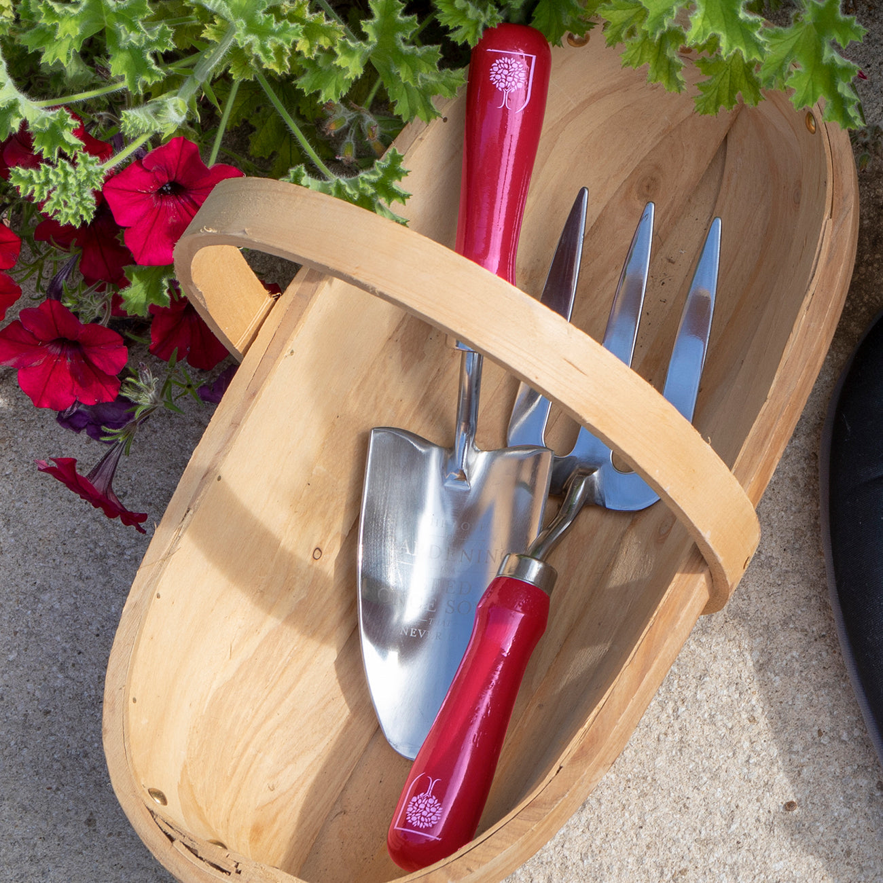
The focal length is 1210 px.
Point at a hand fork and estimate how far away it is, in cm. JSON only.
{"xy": [530, 579], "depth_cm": 47.2}
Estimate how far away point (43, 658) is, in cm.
57.1
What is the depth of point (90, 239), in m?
0.51
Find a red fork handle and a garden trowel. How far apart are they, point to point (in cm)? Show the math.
Red fork handle: at (469, 727), depth ≈ 45.4 cm
Garden trowel: at (454, 485), depth ≈ 52.5 cm
Offset across the image ≈ 8.9 cm
Depth offset = 52.5 - 45.4 = 7.1 cm
Distance = √(offset across the image² + depth offset²) = √(8.9² + 7.1²) = 11.4 cm
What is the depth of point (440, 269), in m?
0.37
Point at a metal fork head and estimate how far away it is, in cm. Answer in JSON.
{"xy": [623, 346], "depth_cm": 52.9}
